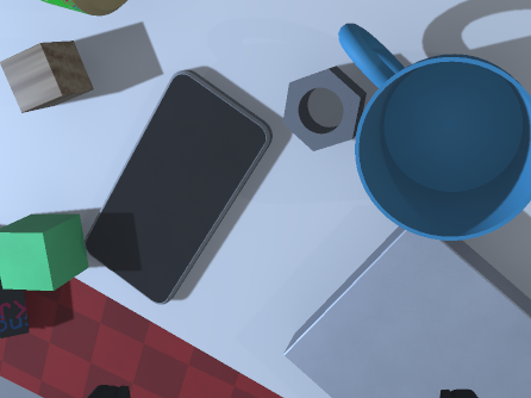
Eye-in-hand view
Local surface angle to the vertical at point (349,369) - 90 degrees
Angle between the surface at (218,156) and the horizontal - 0 degrees
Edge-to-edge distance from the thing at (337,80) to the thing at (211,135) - 1.4 cm
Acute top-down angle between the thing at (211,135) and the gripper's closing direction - 58 degrees
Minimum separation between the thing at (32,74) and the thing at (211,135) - 4.2 cm
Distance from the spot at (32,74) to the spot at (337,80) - 17.5 cm
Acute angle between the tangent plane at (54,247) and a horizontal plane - 90 degrees
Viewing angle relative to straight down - 25 degrees
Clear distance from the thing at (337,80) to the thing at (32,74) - 12.7 cm
